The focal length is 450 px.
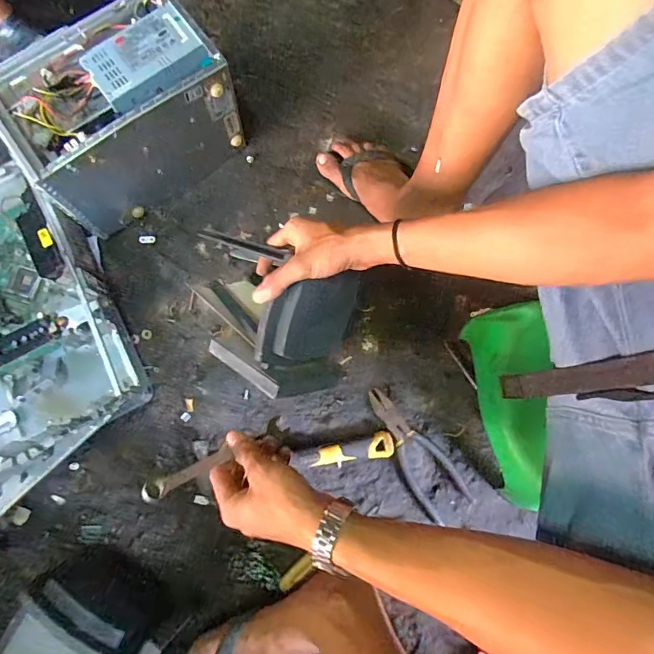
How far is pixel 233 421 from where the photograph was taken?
65.9cm

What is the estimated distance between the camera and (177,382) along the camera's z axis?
0.667 meters

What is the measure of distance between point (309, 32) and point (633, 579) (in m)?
0.853

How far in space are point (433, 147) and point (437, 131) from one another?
0.023 m

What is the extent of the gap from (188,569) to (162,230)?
49.0 centimetres

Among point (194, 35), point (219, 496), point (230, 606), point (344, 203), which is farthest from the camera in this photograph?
point (344, 203)

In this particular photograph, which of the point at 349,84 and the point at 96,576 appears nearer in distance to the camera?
the point at 96,576

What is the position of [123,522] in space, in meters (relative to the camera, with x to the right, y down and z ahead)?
(-0.286, 0.273, 0.635)

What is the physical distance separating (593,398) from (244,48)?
75.3cm

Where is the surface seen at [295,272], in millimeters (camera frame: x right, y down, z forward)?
(-34, -58, 471)

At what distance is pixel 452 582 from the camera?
0.329 m

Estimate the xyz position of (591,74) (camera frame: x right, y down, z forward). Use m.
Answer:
(0.196, -0.188, 0.336)

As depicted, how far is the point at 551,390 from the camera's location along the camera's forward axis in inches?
16.59

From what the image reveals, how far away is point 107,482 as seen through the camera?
2.134 ft

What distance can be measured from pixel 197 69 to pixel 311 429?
517mm

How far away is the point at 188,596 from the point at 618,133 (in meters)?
0.686

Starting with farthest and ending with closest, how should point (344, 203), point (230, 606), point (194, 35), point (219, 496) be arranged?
1. point (344, 203)
2. point (230, 606)
3. point (194, 35)
4. point (219, 496)

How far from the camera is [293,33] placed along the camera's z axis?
30.15 inches

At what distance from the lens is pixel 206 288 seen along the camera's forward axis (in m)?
0.612

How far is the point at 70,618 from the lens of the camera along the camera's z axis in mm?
491

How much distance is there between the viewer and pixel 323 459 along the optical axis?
2.107ft

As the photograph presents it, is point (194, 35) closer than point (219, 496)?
No

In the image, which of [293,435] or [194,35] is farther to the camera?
[293,435]
